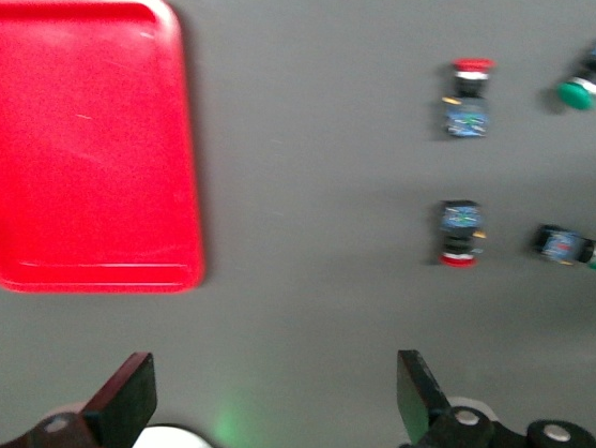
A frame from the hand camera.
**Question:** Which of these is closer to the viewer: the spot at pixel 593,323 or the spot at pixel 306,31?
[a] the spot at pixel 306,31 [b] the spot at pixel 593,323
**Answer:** [a] the spot at pixel 306,31

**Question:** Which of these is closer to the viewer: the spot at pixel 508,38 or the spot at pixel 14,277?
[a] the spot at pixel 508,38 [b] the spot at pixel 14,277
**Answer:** [a] the spot at pixel 508,38

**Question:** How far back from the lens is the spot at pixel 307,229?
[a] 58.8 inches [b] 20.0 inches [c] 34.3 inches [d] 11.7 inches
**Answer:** [b] 20.0 inches

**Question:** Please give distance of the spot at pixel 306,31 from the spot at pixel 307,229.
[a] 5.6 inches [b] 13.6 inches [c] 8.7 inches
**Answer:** [c] 8.7 inches

